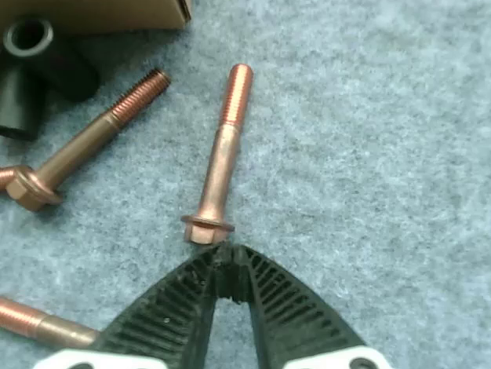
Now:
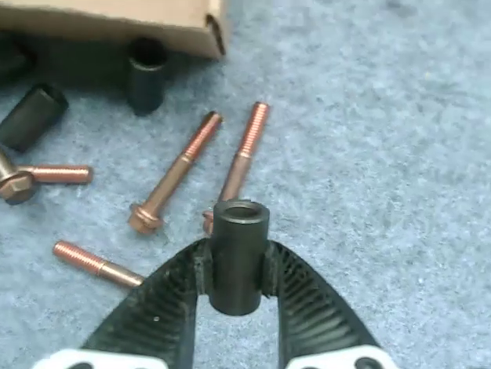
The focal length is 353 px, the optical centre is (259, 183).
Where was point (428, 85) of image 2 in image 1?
[450, 12]
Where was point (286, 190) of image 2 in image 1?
[297, 174]
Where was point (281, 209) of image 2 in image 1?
[293, 203]
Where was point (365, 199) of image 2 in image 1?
[413, 169]
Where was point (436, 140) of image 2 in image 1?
[486, 75]
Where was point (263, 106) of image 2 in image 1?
[244, 68]
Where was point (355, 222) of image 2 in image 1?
[408, 205]
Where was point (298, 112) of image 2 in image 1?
[290, 73]
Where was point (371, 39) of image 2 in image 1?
out of view
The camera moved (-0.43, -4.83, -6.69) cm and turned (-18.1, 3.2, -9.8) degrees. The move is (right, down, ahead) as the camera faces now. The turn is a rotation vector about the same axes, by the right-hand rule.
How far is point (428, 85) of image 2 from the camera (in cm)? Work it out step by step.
Same point in image 1: (450, 12)
Lens distortion: small
Without the rotation = (450, 12) rotated by (18.1, -3.2, 9.8) degrees = (505, -101)
Parallax in y = -101 - 85 = -186 px
Pixels from centre = -101 - 183 = -284 px
Depth = (focal length * move down - pixels from centre * move ahead) / parallax = (353 * (-4.83) - (-284) * (-6.69)) / (-186) = (-1704.99 - 1899.96) / (-186) = -3604.95 / (-186) = 19.4 cm
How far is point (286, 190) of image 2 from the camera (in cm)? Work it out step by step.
Same point in image 1: (297, 174)
Lens distortion: small
Without the rotation = (297, 174) rotated by (18.1, -3.2, 9.8) degrees = (290, 64)
Parallax in y = 64 - 190 = -126 px
Pixels from centre = 64 - 183 = -119 px
Depth = (focal length * move down - pixels from centre * move ahead) / parallax = (353 * (-4.83) - (-119) * (-6.69)) / (-126) = (-1704.99 - 796.11) / (-126) = -2501.1 / (-126) = 19.8 cm
